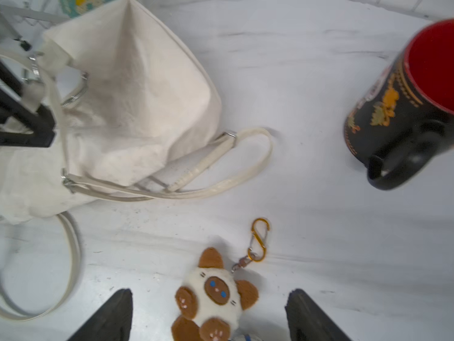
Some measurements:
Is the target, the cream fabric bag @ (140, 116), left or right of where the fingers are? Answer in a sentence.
I'm going with left.
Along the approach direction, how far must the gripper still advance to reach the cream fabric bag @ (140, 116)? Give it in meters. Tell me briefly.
Roughly 0.208 m ahead of the tips.
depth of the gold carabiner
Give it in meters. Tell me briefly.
Roughly 0.254 m from the viewpoint.
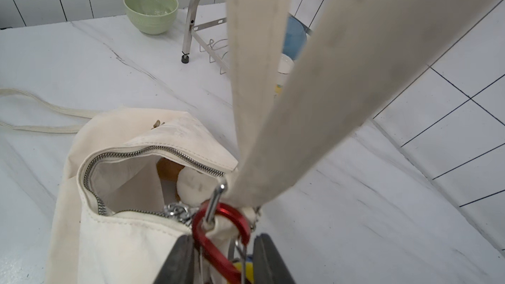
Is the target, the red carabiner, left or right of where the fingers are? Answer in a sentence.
I'm going with left.
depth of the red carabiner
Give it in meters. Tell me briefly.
Roughly 0.095 m from the viewpoint.
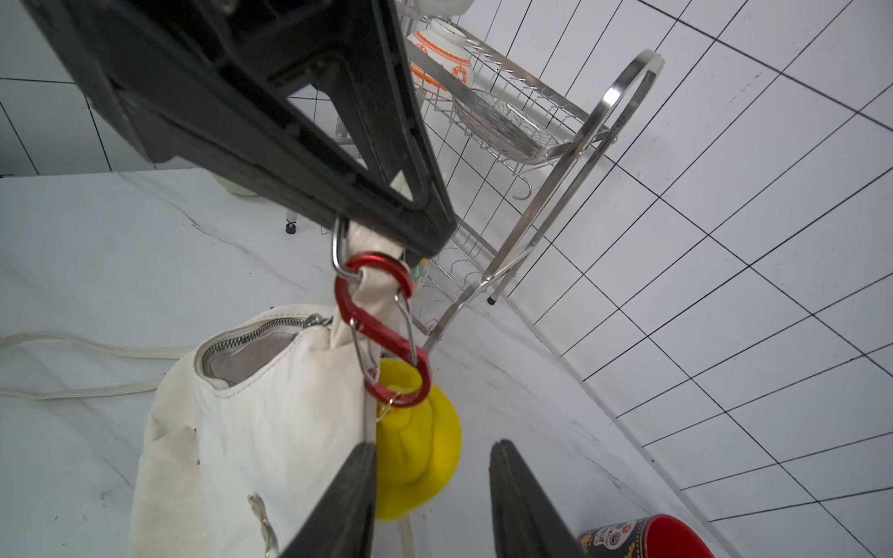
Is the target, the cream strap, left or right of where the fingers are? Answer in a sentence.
I'm going with left.
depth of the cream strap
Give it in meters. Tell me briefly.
Roughly 0.359 m from the viewpoint.
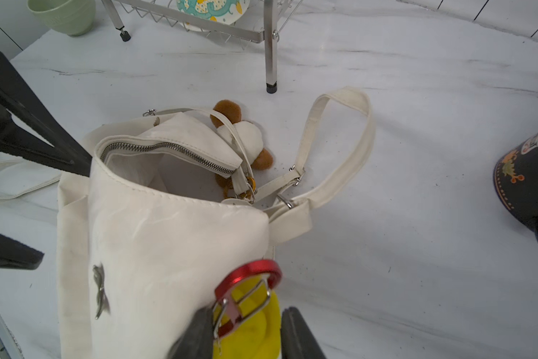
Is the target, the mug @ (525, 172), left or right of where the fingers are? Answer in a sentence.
I'm going with right.
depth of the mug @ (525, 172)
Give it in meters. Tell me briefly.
Roughly 0.233 m from the viewpoint.
